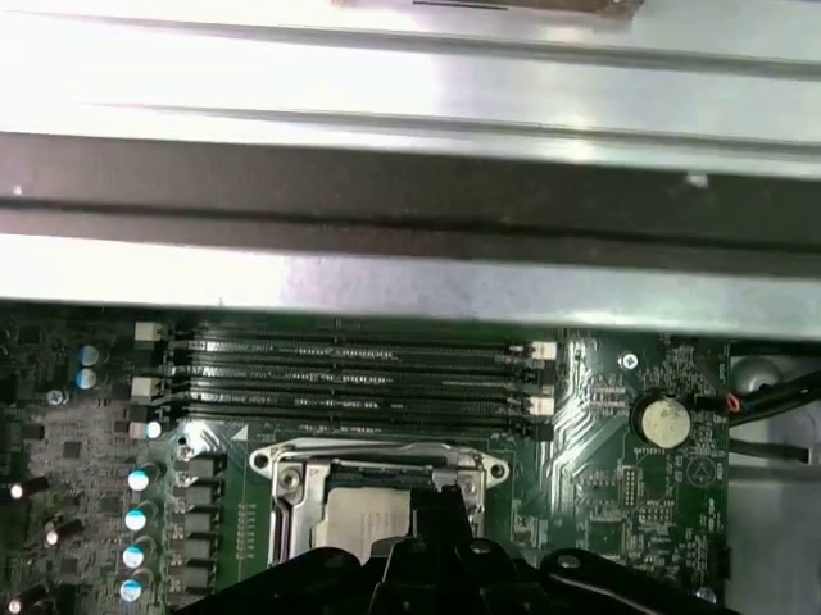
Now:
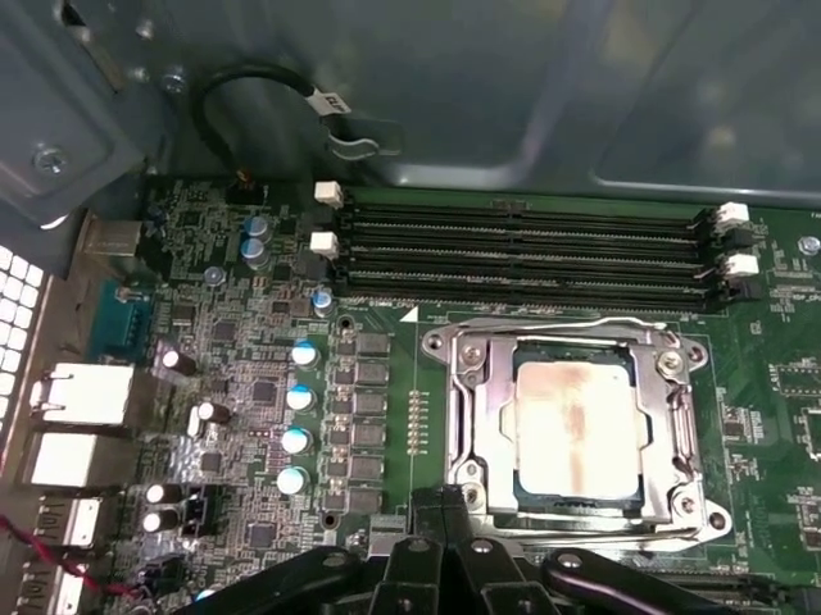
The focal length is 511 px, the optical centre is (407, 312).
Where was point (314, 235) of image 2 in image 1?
[136, 380]
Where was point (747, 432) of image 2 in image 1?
[533, 538]
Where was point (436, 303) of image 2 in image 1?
[265, 421]
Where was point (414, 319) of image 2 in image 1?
[245, 437]
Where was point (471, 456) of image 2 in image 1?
hidden
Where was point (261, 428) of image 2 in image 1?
[110, 536]
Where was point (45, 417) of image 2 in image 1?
out of view
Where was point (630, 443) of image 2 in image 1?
hidden
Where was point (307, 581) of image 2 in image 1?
on the gripper
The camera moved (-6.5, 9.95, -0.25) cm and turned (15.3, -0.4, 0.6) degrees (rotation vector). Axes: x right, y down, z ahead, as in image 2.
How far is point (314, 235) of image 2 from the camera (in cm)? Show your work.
Same point in image 1: (136, 380)
Lens distortion: small
Without the rotation = (136, 380) rotated by (-15.3, 0.4, -0.6) degrees = (122, 530)
Parallax in y = 530 - 235 = 295 px
Pixels from centre = 530 - 312 = 218 px
Depth = (focal length * move down - pixels from centre * move ahead) / parallax = (511 * 9.95 - 218 * (-0.25)) / 295 = (5084.45 - (-54.5)) / 295 = 5138.95 / 295 = 17.4 cm
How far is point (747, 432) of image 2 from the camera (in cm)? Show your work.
Same point in image 1: (533, 538)
Lens distortion: small
Without the rotation = (533, 538) rotated by (-15.3, 0.4, -0.6) degrees = (563, 727)
Parallax in y = 727 - 432 = 295 px
Pixels from centre = 727 - 312 = 415 px
Depth = (focal length * move down - pixels from centre * move ahead) / parallax = (511 * 9.95 - 415 * (-0.25)) / 295 = (5084.45 - (-103.75)) / 295 = 5188.2 / 295 = 17.6 cm
